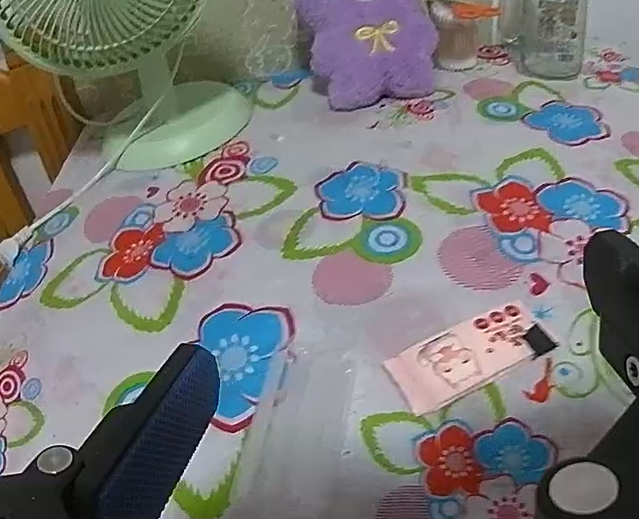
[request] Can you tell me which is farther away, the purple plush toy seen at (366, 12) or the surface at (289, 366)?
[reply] The purple plush toy seen at (366, 12)
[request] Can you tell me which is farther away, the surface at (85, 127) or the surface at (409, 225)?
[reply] The surface at (85, 127)
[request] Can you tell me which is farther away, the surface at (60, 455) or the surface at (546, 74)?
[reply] The surface at (546, 74)
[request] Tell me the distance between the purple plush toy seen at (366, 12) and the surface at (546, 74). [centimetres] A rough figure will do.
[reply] 22 centimeters
